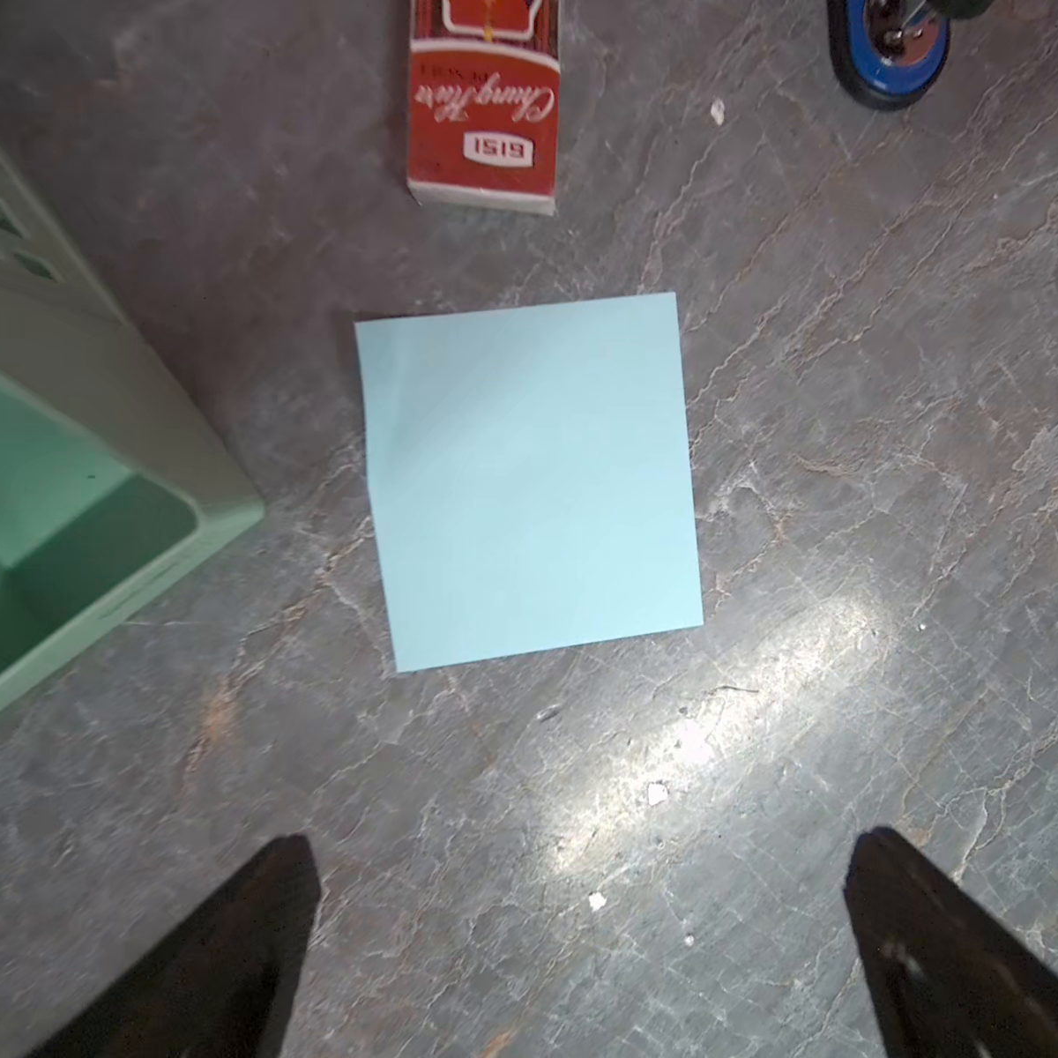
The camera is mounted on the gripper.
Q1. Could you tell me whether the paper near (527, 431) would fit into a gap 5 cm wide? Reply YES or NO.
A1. NO

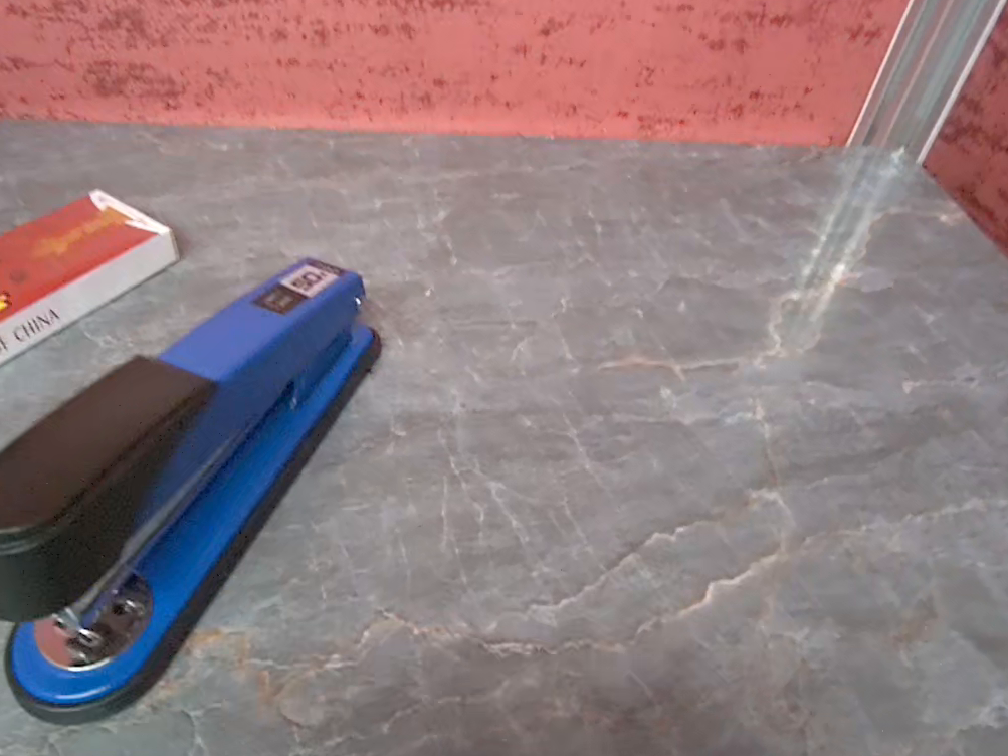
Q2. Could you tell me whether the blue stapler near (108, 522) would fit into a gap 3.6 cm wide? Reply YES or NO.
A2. NO

